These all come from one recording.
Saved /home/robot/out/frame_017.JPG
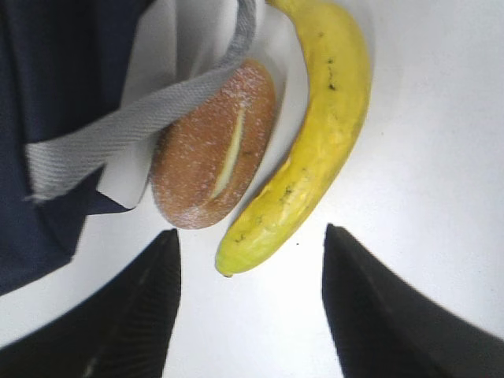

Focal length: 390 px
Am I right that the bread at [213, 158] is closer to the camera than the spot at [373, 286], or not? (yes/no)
no
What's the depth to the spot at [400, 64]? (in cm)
27.2 cm
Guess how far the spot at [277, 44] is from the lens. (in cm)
28.6 cm
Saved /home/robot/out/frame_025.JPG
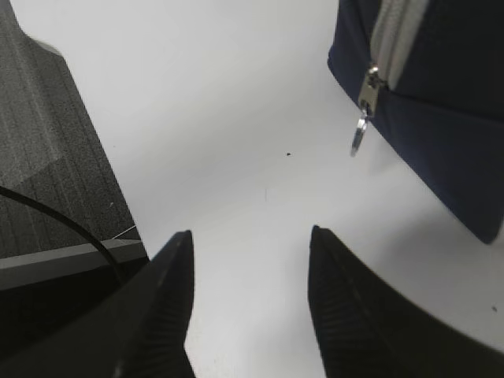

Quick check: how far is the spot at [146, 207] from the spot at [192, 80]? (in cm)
10.1 cm
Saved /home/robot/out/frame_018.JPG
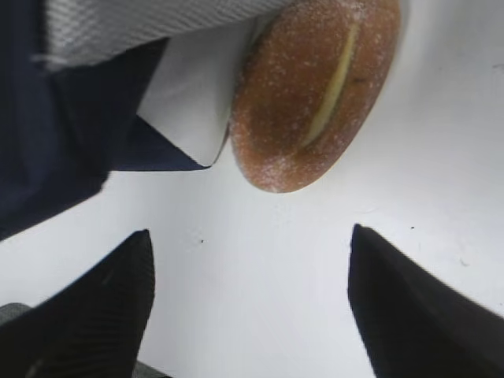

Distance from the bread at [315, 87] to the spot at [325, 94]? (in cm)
0.5 cm
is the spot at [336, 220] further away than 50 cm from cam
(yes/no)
no
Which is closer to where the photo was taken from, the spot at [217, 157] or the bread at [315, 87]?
the bread at [315, 87]
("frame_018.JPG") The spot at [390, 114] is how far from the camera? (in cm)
21.4 cm
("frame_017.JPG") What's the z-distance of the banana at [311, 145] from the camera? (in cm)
24.3 cm
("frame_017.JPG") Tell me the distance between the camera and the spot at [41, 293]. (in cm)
40.7 cm
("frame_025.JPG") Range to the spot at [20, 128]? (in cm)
123.4 cm
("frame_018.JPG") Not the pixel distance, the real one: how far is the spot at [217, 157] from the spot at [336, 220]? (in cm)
8.7 cm
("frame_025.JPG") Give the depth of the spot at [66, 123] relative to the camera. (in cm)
120.1 cm
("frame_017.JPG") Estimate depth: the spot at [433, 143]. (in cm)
27.1 cm
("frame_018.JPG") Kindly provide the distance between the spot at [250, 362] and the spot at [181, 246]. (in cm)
9.3 cm
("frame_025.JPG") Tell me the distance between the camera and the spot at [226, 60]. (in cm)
29.2 cm
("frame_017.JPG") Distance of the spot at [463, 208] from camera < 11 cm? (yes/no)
no
